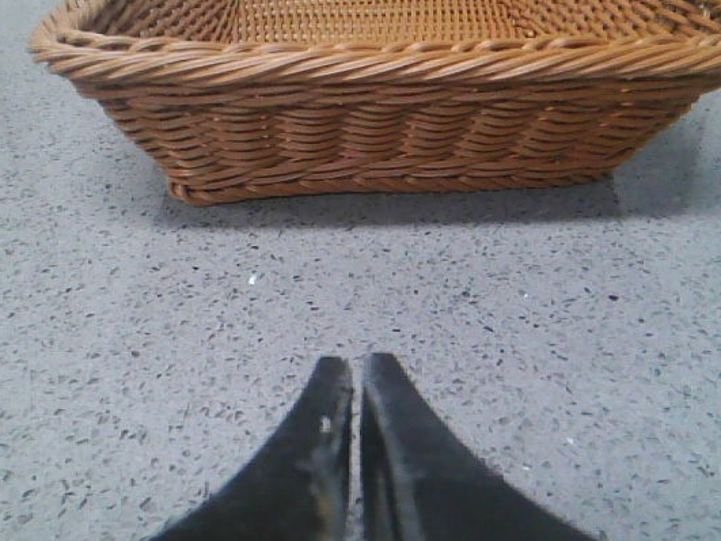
The z-distance from the camera to point column 334, row 460 is 3.1 inches.
The z-distance from the camera to point column 334, row 280 is 8.5 inches.
The z-distance from the camera to the brown wicker basket @ column 394, row 109 is 8.4 inches.
The z-distance from the camera to point column 189, row 117 is 8.4 inches.
The z-distance from the camera to point column 708, row 233 is 9.4 inches.
The z-distance from the camera to point column 577, row 507 is 6.0 inches.
The distance from the camera to point column 322, row 212 is 9.8 inches.
